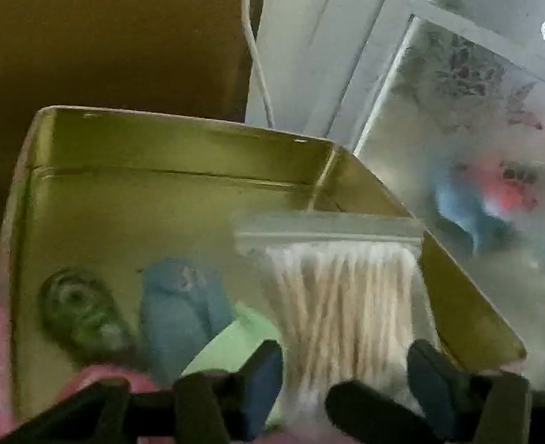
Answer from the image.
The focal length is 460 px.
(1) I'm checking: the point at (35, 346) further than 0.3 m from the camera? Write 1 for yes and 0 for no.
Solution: 0
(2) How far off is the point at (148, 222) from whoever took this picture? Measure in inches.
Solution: Roughly 14.5 in from the viewpoint.
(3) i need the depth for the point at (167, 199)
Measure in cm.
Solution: The depth is 40.2 cm.
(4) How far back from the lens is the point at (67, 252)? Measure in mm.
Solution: Somewhere near 307 mm.
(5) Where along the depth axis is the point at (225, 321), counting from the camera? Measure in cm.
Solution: About 26.2 cm from the camera.
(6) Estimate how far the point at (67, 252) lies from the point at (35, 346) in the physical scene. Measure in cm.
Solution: roughly 8.5 cm
